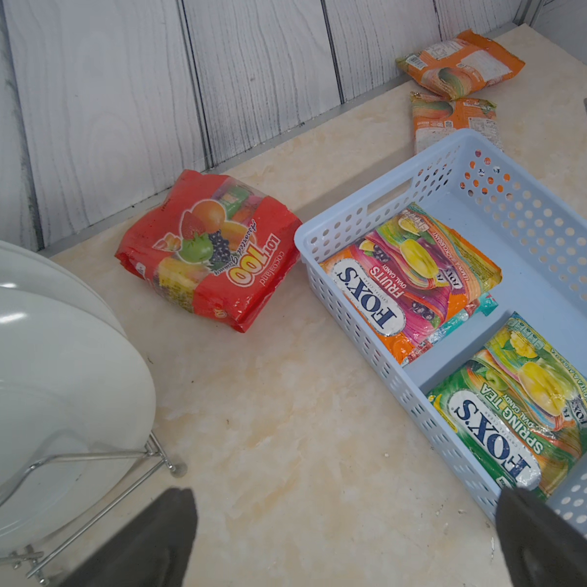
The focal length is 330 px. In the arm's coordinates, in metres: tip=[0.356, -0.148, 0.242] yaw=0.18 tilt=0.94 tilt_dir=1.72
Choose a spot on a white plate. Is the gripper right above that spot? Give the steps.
White plate: at (0, 380)
Where the gripper would land: (326, 488)
Offset right in the image ≈ -0.175 m
Offset up in the image ≈ 0.050 m
Image right, in the arm's axes = (cos(yaw), sin(yaw)) = (cos(0.18), sin(0.18)) = (0.984, 0.179)
Image up, in the arm's axes = (-sin(yaw), cos(yaw)) = (-0.179, 0.984)
Move = offset right · image right + offset up · image up = -0.175 · (0.984, 0.179) + 0.050 · (-0.179, 0.984) = (-0.181, 0.018) m
New position = tip + move = (0.356, -0.148) + (-0.181, 0.018) = (0.175, -0.130) m
Length of the move = √((-0.181)² + 0.018²) = 0.182 m
Lined up (within 0.02 m)? 0.182 ≥ 0.02, so no
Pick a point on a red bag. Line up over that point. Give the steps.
Red bag: at (212, 247)
Where the gripper would land: (326, 488)
Offset right in the image ≈ -0.119 m
Offset up in the image ≈ 0.207 m
Image right, in the arm's axes = (cos(yaw), sin(yaw)) = (cos(0.18), sin(0.18)) = (0.984, 0.179)
Image up, in the arm's axes = (-sin(yaw), cos(yaw)) = (-0.179, 0.984)
Move = offset right · image right + offset up · image up = -0.119 · (0.984, 0.179) + 0.207 · (-0.179, 0.984) = (-0.154, 0.182) m
New position = tip + move = (0.356, -0.148) + (-0.154, 0.182) = (0.202, 0.034) m
Length of the move = √((-0.154)² + 0.182²) = 0.238 m
Lined up before moving (within 0.02 m)? 0.238 ≥ 0.02, so no
